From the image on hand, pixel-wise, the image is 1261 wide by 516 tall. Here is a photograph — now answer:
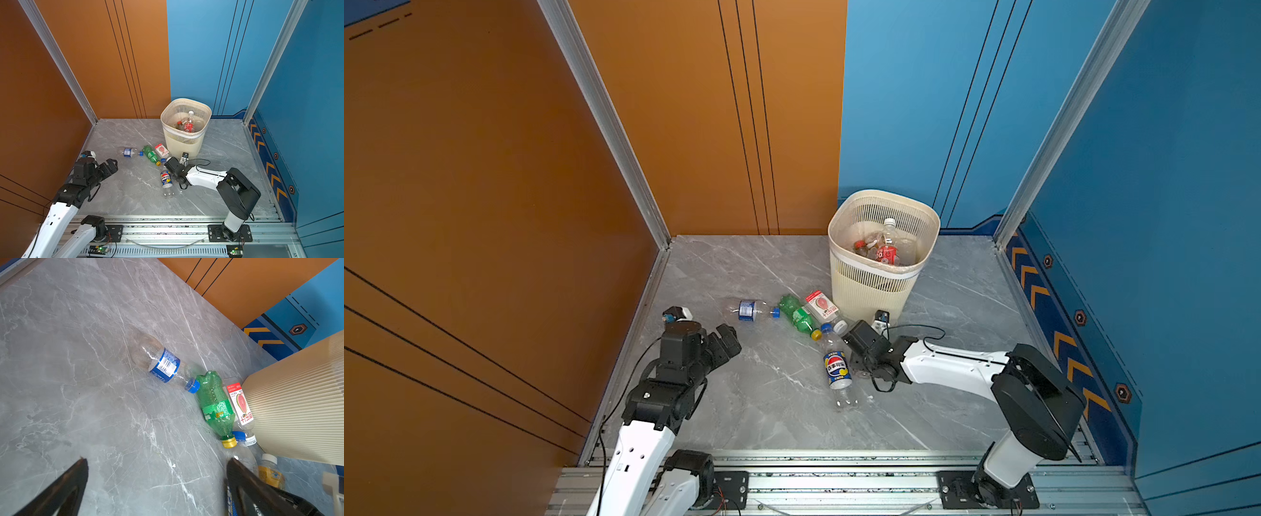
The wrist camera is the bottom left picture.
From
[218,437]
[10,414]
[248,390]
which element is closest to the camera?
[10,414]

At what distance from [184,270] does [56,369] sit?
474 mm

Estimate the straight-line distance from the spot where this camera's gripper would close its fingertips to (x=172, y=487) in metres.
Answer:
0.22

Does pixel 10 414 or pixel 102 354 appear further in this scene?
pixel 102 354

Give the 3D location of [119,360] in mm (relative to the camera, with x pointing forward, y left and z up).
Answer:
(291, 110, 52)

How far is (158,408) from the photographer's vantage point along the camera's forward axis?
0.31 metres

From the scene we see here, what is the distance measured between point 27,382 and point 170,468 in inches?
10.96

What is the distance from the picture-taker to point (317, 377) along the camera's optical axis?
0.962 ft

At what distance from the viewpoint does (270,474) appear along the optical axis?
35.5 centimetres

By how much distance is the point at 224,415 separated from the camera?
12.44 inches

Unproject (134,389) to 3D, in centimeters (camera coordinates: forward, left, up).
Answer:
(28.9, 7.9, -0.5)

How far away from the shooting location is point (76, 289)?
285 mm

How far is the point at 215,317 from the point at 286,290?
20.5cm

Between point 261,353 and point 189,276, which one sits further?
point 261,353

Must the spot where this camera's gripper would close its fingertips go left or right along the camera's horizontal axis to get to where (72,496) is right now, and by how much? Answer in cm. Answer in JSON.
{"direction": "left", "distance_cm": 4.2}

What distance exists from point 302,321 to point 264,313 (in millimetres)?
124

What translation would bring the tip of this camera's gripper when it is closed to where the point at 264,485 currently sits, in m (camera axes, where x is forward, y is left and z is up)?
(-0.016, -0.056, 0.003)

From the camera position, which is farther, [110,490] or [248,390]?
[248,390]

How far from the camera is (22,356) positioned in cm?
20.8

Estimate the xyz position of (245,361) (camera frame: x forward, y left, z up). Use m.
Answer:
(0.530, -0.251, 0.084)

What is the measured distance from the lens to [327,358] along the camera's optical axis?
29.5 cm

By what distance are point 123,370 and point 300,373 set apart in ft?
1.20

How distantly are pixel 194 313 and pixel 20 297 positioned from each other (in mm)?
421

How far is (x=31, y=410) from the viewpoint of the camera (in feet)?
0.65

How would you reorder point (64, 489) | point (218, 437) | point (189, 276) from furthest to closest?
1. point (189, 276)
2. point (218, 437)
3. point (64, 489)

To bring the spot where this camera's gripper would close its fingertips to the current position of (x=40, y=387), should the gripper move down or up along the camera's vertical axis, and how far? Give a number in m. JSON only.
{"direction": "up", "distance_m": 0.049}

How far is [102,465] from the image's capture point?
22.6 centimetres
